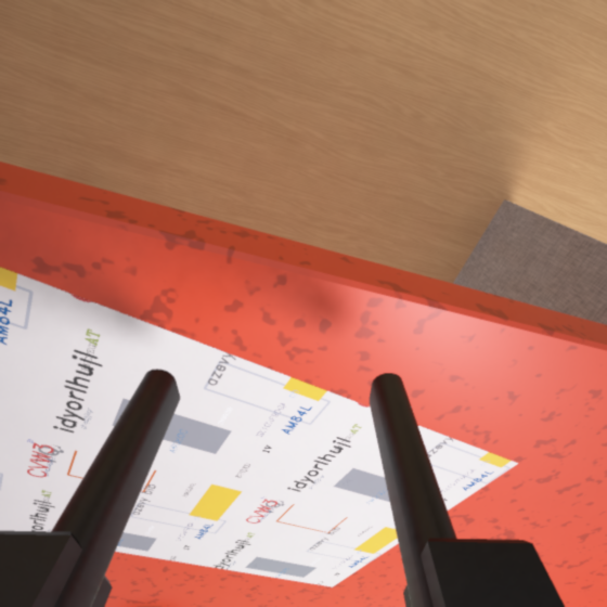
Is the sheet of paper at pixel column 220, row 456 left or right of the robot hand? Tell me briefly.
Left, no doubt.
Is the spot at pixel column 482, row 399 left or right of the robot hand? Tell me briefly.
Right, no doubt.
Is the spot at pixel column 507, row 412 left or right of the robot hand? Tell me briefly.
Right, no doubt.
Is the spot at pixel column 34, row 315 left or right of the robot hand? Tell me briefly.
Left, no doubt.
